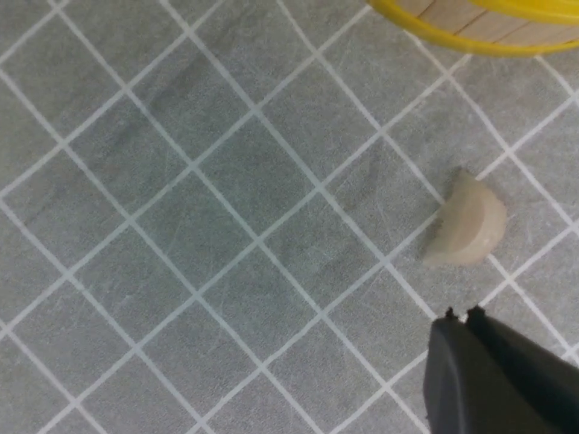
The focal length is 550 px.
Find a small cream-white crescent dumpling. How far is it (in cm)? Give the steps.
Pixel: (468, 220)
Opposite edges: (452, 265), (486, 186)
Span in the image = sqrt((486 - 452)**2 + (265 - 186)**2) = 86 px
True span ~ 4.0 cm
Distance from the camera = focal length * true span / span in the image = 550 * 4.0 / 86 = 25.6 cm
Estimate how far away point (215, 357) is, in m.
0.269
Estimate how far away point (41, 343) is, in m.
0.266
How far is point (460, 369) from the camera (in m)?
0.091
